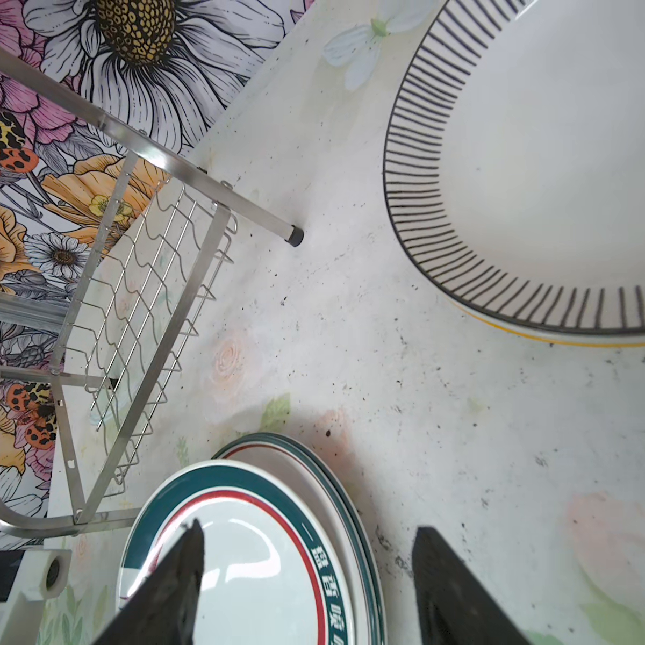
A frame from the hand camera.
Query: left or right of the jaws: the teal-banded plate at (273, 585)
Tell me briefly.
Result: Going by the photo, left.
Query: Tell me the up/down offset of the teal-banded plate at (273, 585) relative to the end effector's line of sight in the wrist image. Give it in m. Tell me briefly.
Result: Just 0.16 m down.
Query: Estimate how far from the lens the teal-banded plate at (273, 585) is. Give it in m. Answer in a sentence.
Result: It's 0.24 m away.
